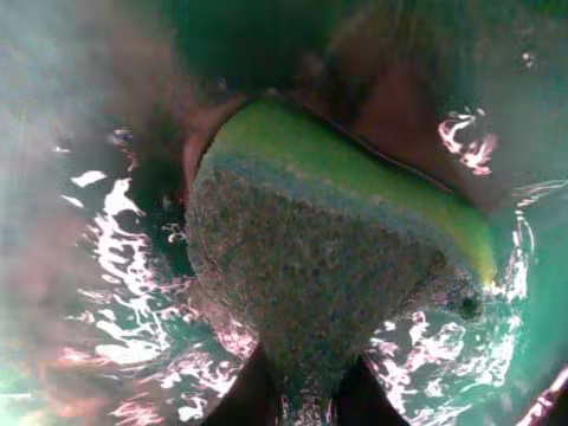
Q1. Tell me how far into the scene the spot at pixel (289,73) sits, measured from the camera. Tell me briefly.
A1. 7.1 cm from the camera.

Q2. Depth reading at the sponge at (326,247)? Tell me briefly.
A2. The camera is 7.1 cm from the sponge at (326,247).

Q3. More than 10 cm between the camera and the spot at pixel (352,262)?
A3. no

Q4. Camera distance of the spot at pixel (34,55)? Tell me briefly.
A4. 6.8 cm.

